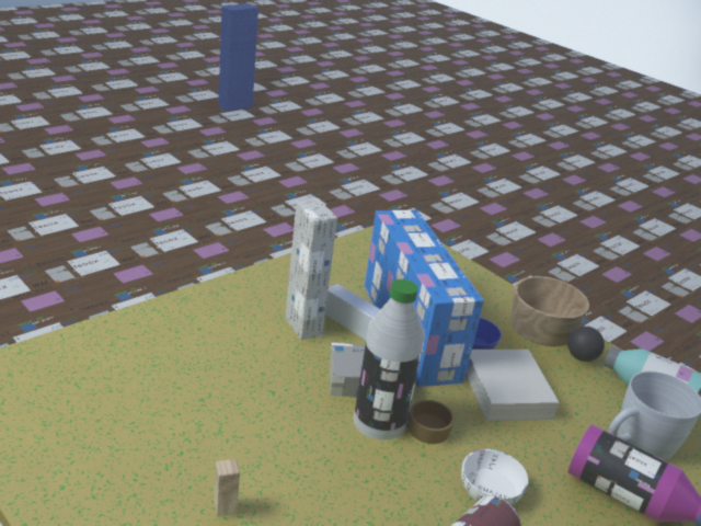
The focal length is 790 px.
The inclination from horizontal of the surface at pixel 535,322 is 83 deg.
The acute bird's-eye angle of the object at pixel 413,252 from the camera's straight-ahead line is 20 deg.
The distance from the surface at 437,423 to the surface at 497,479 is 10.4 centimetres.
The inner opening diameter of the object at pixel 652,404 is 8.4 centimetres.
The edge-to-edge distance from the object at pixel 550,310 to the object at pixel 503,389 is 5.9 centimetres.
